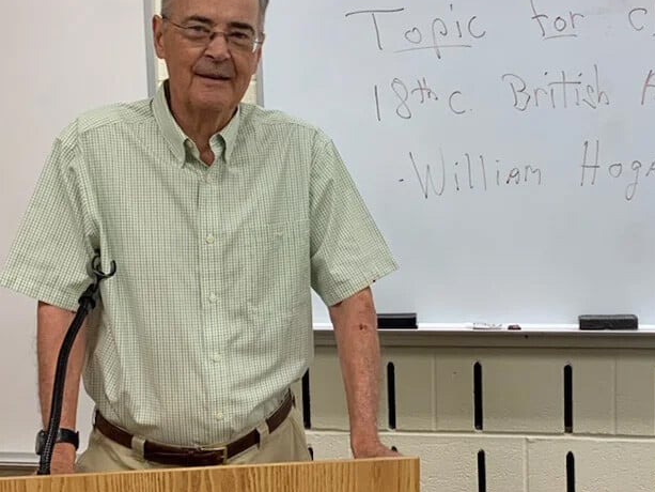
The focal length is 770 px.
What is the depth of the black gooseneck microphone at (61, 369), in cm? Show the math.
Edges: (111, 262), (42, 475)
Actual size across the line of sight ≈ 28.3 cm
Apparent size = √((111 − 42)² + (475 − 262)²) = 224 px
Distance = focal length × actual size / apparent size = 770 × 28.3 / 224 = 97.3 cm
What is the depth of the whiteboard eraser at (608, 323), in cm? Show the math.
Edges: (577, 322), (638, 322)
Actual size across the line of sight ≈ 13.1 cm
Apparent size = 638 − 577 = 61 px
Distance = focal length × actual size / apparent size = 770 × 13.1 / 61 = 165.4 cm
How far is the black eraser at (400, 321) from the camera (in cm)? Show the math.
Edges: (377, 321), (417, 321)
Actual size across the line of sight ≈ 8.9 cm
Apparent size = 417 − 377 = 40 px
Distance = focal length × actual size / apparent size = 770 × 8.9 / 40 = 171.3 cm
